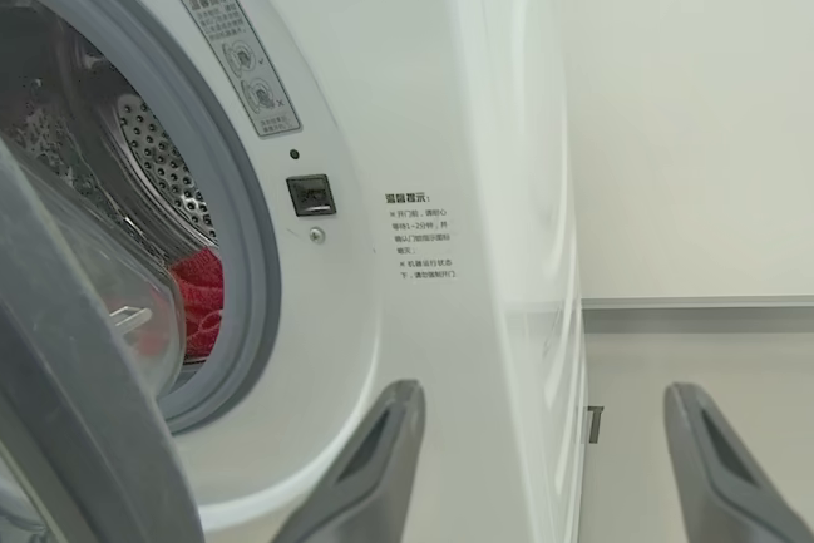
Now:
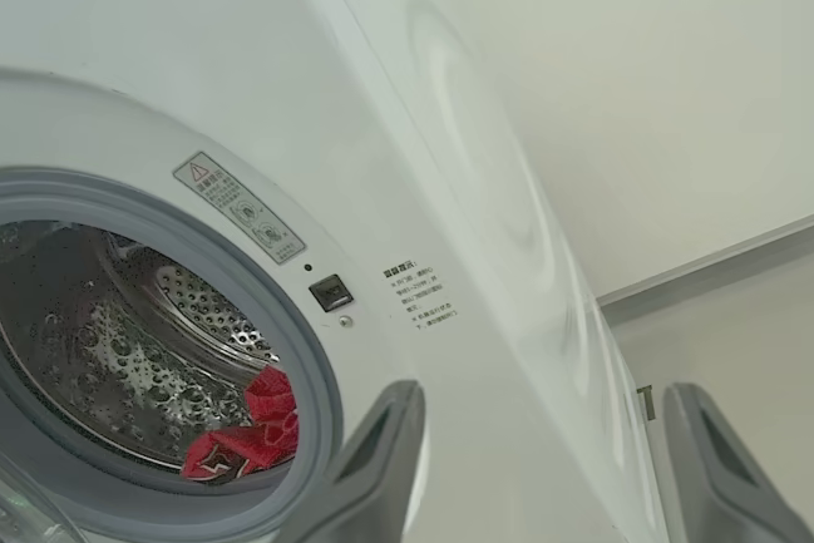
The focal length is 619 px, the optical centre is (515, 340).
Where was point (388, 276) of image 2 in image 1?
[389, 202]
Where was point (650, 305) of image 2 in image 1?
[615, 325]
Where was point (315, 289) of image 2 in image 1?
[294, 183]
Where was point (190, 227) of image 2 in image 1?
[164, 50]
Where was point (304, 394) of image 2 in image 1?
[237, 297]
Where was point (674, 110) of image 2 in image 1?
[726, 140]
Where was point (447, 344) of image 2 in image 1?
[429, 305]
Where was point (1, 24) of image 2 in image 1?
out of view
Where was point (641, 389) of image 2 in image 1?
[592, 407]
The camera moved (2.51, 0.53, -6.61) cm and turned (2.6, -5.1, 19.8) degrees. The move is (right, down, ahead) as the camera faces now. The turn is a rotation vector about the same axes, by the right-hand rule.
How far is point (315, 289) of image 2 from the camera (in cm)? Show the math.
Same point in image 1: (294, 183)
Lens distortion: small
Without the rotation = (294, 183) rotated by (-2.6, 5.1, -19.8) degrees = (321, 288)
Shift in x = 321 − 315 = 6 px, too small to triangulate
Estimated depth ≈ 36.9 cm
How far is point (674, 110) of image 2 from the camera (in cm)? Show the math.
Same point in image 1: (726, 140)
Lens distortion: small
Without the rotation = (726, 140) rotated by (-2.6, 5.1, -19.8) degrees = (707, 95)
Shift in x = 707 − 674 = 33 px
Pixels from centre = 707 − 515 = 192 px
Depth = (focal length × move right − pixels from centre × move ahead) / shift = (619 × 2.51 − 192 × (-6.61)) / 33 = (1553.69 − (-1269.12)) / 33 = 2822.81 / 33 = 85.5 cm
